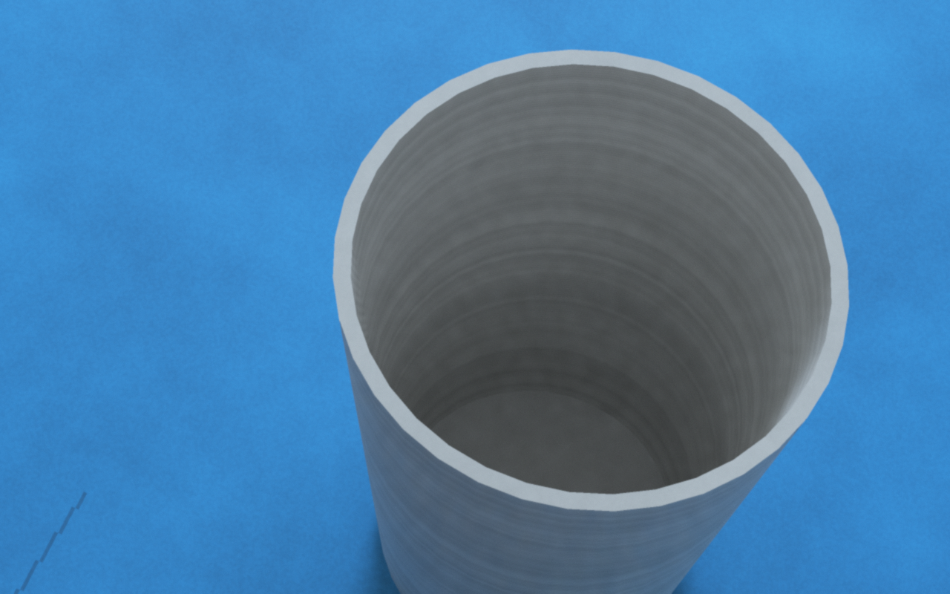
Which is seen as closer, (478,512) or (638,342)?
(478,512)

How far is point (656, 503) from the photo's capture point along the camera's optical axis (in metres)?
0.502

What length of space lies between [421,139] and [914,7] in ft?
0.604

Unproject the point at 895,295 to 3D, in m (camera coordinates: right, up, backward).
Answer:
(0.089, 0.000, -0.648)

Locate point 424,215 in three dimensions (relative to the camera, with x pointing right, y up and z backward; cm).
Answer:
(-0.9, 1.5, -55.7)

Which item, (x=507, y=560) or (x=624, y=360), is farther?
(x=624, y=360)

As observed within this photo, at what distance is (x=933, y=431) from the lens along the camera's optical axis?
0.635m

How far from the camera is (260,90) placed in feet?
2.163

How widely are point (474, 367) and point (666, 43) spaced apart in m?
0.100

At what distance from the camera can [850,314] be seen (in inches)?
25.42

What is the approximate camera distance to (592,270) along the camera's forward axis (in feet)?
1.936

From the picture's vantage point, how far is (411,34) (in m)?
0.669

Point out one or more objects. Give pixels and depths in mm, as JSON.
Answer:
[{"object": "cup", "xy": [579, 322], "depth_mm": 605}]

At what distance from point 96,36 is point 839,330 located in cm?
21.2

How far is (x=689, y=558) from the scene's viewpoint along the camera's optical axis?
0.559m

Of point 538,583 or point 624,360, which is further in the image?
point 624,360

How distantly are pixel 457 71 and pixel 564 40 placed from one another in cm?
2.5

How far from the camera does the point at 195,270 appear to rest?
2.095 ft
